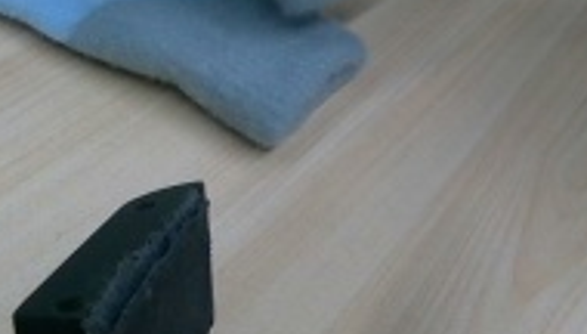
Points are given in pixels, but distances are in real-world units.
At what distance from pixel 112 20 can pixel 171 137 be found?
0.037 metres

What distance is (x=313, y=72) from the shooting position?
0.655 ft

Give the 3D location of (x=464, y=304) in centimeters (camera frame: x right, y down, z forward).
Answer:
(4.7, 3.7, 17.7)

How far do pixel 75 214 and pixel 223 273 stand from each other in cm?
3.9

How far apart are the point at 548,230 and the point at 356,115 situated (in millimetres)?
70

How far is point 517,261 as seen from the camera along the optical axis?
0.190 metres

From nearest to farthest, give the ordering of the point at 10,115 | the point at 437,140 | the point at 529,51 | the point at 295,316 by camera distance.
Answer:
the point at 295,316 → the point at 10,115 → the point at 437,140 → the point at 529,51

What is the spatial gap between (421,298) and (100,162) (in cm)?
9.2

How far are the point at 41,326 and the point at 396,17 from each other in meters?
0.209

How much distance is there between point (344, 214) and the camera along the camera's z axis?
7.44 inches

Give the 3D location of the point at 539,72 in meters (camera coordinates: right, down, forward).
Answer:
(0.095, -0.037, 0.250)

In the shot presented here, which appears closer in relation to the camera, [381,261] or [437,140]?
[381,261]

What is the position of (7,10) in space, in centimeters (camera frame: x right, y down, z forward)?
(-8.0, -4.4, 20.4)

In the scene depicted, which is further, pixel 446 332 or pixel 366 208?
pixel 366 208

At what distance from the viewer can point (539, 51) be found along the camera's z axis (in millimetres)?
259

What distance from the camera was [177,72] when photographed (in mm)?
192

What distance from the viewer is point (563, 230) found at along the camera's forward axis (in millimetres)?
201

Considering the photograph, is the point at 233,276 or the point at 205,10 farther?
the point at 205,10

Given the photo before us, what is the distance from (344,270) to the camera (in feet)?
0.582

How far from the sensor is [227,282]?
16.9 cm

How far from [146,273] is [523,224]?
15.0 centimetres

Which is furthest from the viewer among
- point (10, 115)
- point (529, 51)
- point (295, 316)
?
point (529, 51)

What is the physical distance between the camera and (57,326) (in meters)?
0.067
